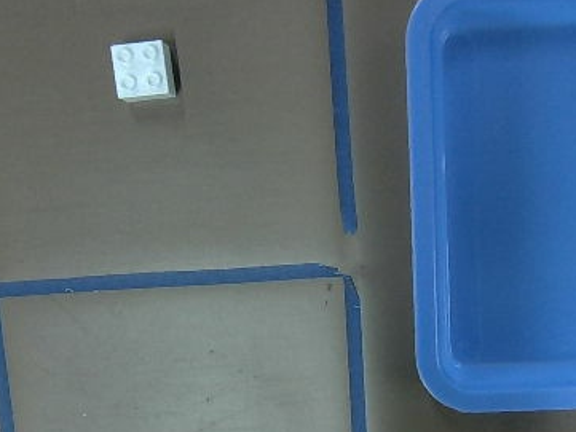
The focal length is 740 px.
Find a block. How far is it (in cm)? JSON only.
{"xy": [141, 62], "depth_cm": 46.5}
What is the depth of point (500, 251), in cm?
48.7
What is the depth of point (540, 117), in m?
0.474
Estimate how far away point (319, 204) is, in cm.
48.5
